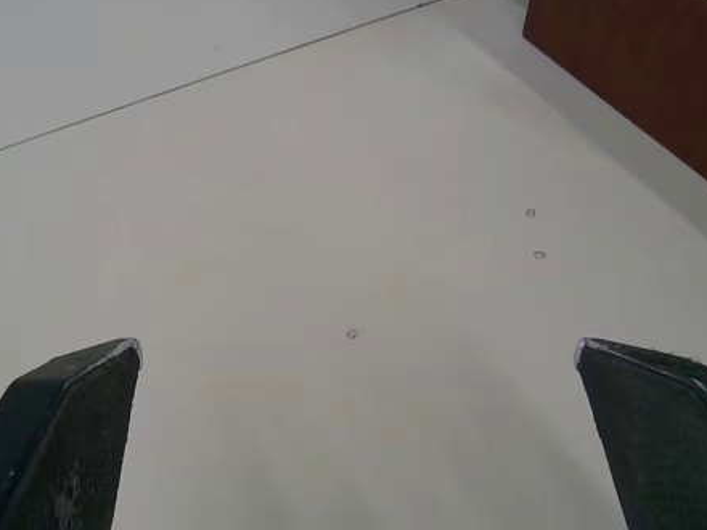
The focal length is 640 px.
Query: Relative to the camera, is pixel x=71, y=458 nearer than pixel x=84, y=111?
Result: Yes.
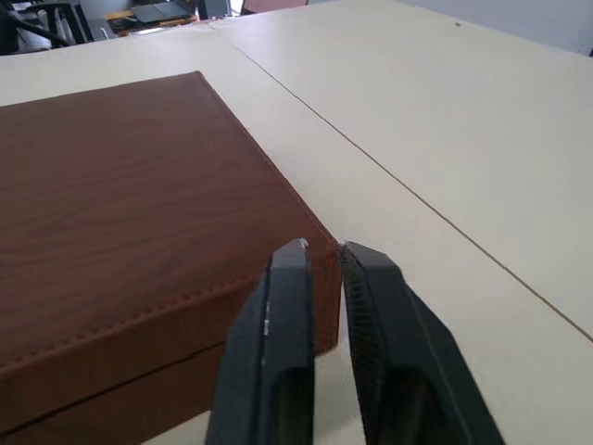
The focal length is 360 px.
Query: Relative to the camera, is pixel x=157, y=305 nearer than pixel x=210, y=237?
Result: Yes.
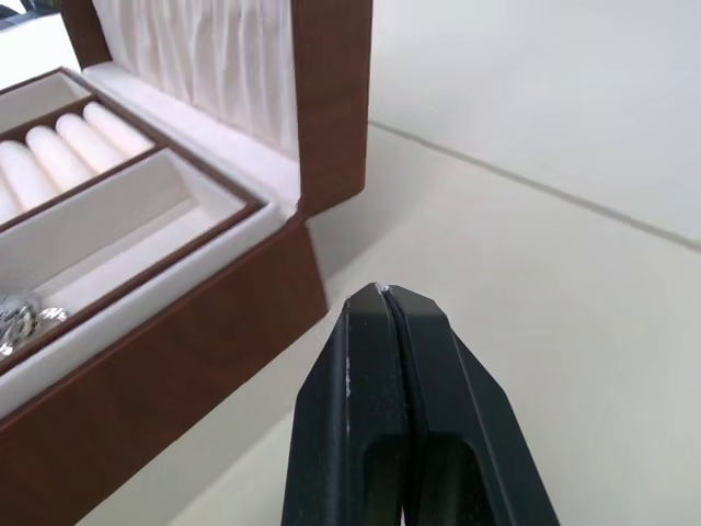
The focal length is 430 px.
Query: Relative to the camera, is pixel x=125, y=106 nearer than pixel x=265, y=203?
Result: No.
